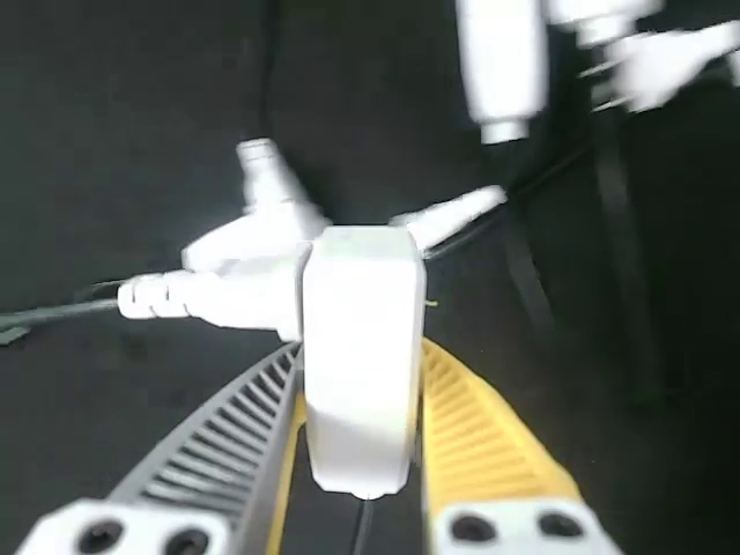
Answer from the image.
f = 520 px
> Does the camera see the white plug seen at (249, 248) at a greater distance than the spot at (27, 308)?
no
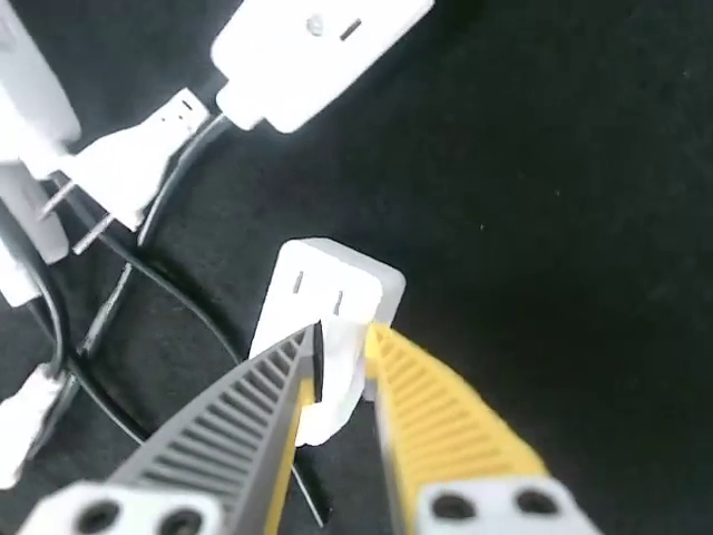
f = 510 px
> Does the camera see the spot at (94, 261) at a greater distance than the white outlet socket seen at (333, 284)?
yes
